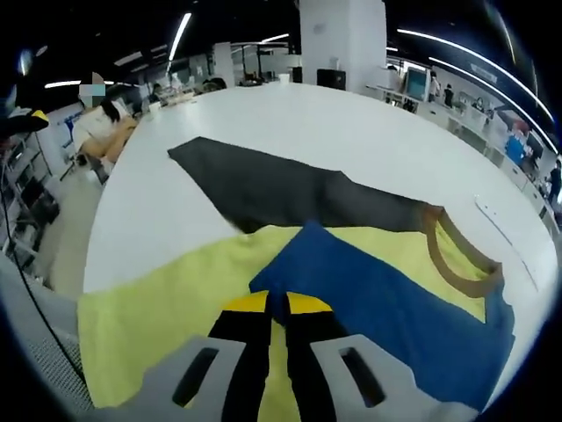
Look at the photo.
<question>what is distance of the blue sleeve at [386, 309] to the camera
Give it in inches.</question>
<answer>4.3</answer>
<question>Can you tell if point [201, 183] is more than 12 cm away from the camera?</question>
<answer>Yes</answer>
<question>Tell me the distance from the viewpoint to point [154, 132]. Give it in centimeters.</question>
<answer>52.0</answer>
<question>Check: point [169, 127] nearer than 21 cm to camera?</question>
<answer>No</answer>
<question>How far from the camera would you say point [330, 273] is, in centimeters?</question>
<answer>13.5</answer>
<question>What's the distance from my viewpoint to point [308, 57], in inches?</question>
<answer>87.9</answer>
